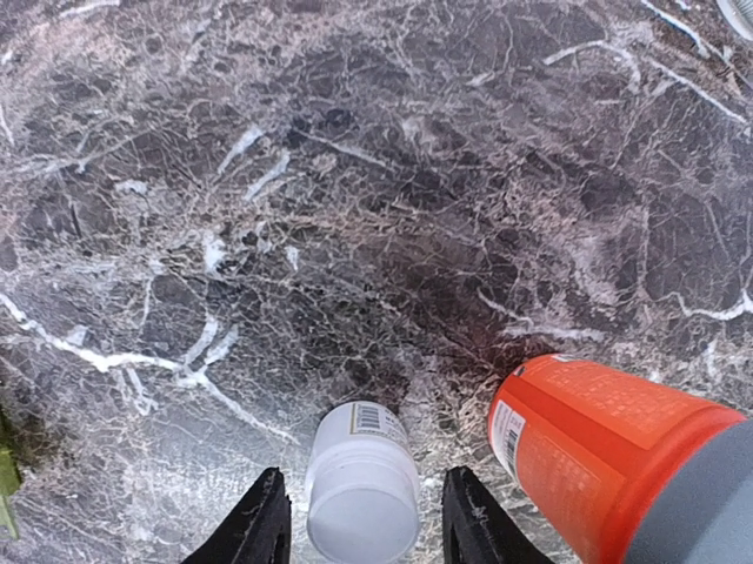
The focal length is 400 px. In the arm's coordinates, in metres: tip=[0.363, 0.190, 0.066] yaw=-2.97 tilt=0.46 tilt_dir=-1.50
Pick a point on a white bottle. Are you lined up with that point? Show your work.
White bottle: at (361, 476)
Spot straight below the gripper: (367, 487)
Error right in the image: about -0.001 m
Error up in the image: about 0.005 m
Image right, in the arm's axes = (cos(yaw), sin(yaw)) = (cos(-2.97), sin(-2.97)) = (-0.985, -0.171)
Image up, in the arm's axes = (-sin(yaw), cos(yaw)) = (0.171, -0.985)
Move = error right * image right + error up * image up = -0.001 * (-0.985, -0.171) + 0.005 * (0.171, -0.985) = (0.002, -0.005) m
Goal = tip + move = (0.363, 0.190) + (0.002, -0.005) = (0.365, 0.185) m
Length of the move = sqrt(0.002^2 + (-0.005)^2) = 0.005 m
Lined up (within 0.02 m)? 0.005 < 0.02, so yes
